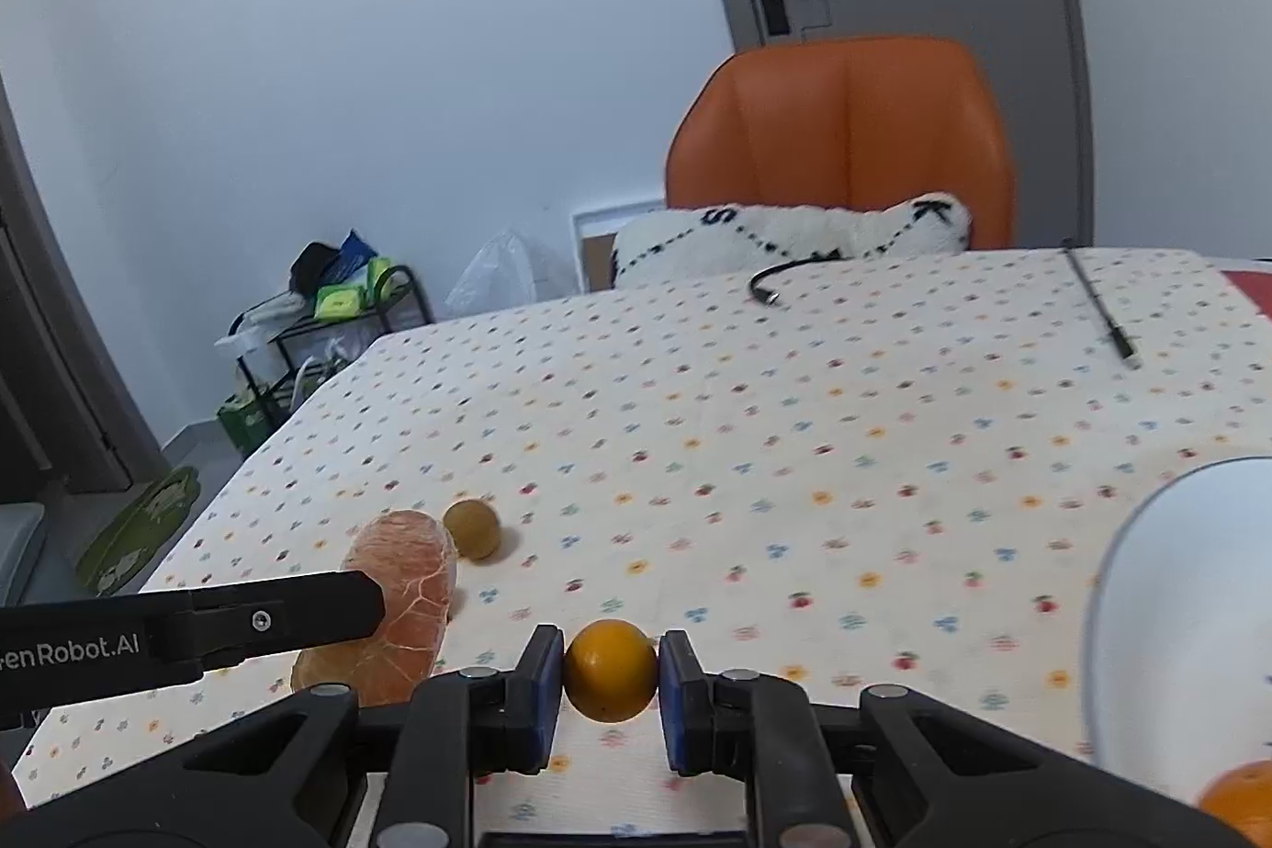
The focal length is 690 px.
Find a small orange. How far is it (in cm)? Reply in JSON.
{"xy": [608, 671], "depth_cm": 12.8}
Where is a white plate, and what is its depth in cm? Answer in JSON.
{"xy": [1165, 573], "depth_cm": 16.3}
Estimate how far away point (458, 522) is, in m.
0.29
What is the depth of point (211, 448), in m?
2.42
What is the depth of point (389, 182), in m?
1.73
